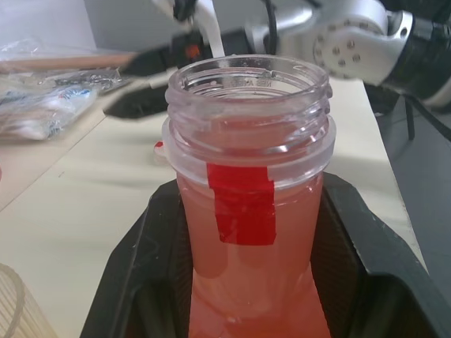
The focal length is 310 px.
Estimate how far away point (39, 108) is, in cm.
40.6
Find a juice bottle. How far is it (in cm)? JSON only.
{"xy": [220, 148], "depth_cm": 5.7}
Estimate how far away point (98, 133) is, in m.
0.430
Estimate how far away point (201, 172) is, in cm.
6.0
